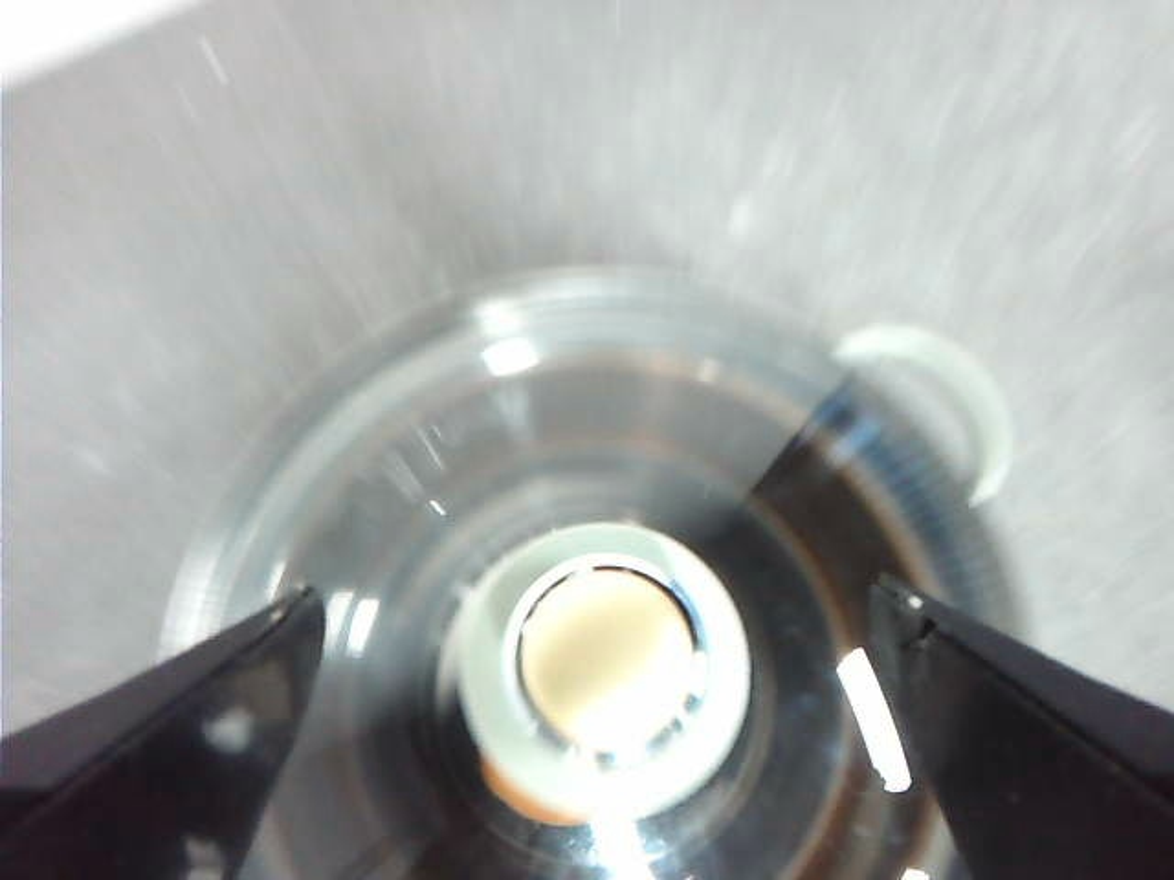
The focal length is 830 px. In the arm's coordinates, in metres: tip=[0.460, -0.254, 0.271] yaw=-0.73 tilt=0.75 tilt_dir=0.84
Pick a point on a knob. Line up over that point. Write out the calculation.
Knob: pixel (606, 662)
Where the gripper would land: (602, 658)
Error right in the image ≈ 0.002 m
Error up in the image ≈ -0.001 m
Image right, in the arm's axes = (cos(yaw), sin(yaw)) = (cos(-0.73), sin(-0.73)) = (0.745, -0.667)
Image up, in the arm's axes = (-sin(yaw), cos(yaw)) = (0.667, 0.745)
Move = error right · image right + error up · image up = 0.002 · (0.745, -0.667) + (-0.001) · (0.667, 0.745) = (0.001, -0.002) m
New position = tip + move = (0.460, -0.254) + (0.001, -0.002) = (0.461, -0.256) m
Distance to move = √(0.001² + (-0.002)²) = 0.002 m
Already lined up (within 0.02 m)? 0.002 < 0.02, so yes
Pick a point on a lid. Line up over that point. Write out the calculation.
Lid: pixel (369, 477)
Where the gripper would land: (602, 658)
Error right in the image ≈ -0.074 m
Error up in the image ≈ 0.065 m
Image right, in the arm's axes = (cos(yaw), sin(yaw)) = (cos(-0.73), sin(-0.73)) = (0.745, -0.667)
Image up, in the arm's axes = (-sin(yaw), cos(yaw)) = (0.667, 0.745)
Move = error right · image right + error up · image up = -0.074 · (0.745, -0.667) + 0.065 · (0.667, 0.745) = (-0.012, 0.098) m
New position = tip + move = (0.460, -0.254) + (-0.012, 0.098) = (0.448, -0.156) m
Distance to move = √((-0.012)² + 0.098²) = 0.099 m
Already lined up (within 0.02 m)? 0.099 ≥ 0.02, so no
